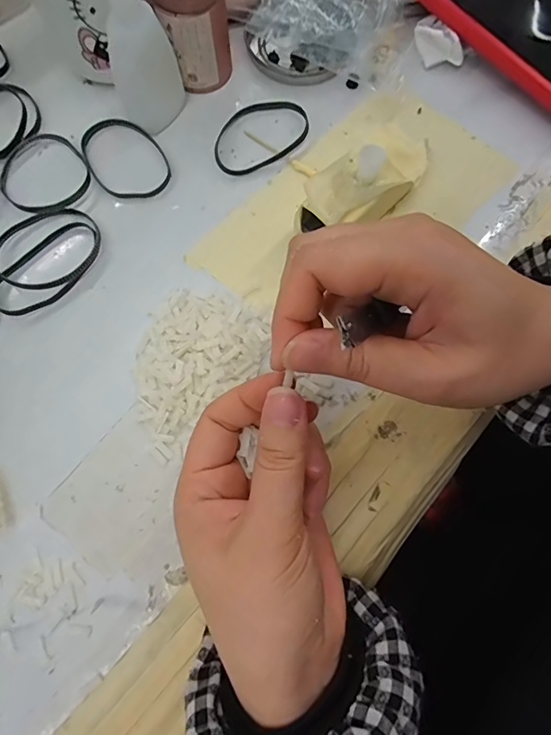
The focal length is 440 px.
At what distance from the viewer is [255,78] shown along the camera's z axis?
1.030ft

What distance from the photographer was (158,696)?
0.207 metres

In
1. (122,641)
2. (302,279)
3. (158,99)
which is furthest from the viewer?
(158,99)

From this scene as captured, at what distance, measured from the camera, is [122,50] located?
9.93 inches

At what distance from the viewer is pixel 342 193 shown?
0.811ft

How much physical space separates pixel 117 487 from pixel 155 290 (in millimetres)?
117

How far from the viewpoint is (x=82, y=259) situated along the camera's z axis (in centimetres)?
26.8

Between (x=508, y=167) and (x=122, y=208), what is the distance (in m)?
0.258

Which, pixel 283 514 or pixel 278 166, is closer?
pixel 283 514

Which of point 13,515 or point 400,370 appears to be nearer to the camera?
point 400,370

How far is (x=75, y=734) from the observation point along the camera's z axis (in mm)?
206

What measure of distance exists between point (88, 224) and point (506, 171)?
0.277 m

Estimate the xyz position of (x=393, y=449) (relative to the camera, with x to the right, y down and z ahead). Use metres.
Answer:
(0.065, 0.045, 0.240)

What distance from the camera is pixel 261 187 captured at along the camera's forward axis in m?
0.288

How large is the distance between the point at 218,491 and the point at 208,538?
0.066ft

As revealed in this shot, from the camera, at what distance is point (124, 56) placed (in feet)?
0.837

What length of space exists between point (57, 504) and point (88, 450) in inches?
1.25

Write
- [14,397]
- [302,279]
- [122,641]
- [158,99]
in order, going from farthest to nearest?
1. [158,99]
2. [14,397]
3. [122,641]
4. [302,279]

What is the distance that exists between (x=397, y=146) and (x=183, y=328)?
6.48 inches

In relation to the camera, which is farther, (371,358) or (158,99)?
(158,99)

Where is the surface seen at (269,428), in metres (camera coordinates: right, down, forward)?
(-0.002, 0.024, 0.171)

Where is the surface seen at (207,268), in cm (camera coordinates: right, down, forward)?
(-4.2, -6.2, 27.2)

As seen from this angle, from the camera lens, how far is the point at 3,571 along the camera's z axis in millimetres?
225
